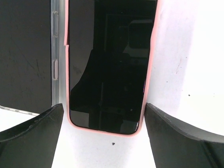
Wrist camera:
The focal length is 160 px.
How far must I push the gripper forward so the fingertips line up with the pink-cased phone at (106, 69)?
1.4 cm
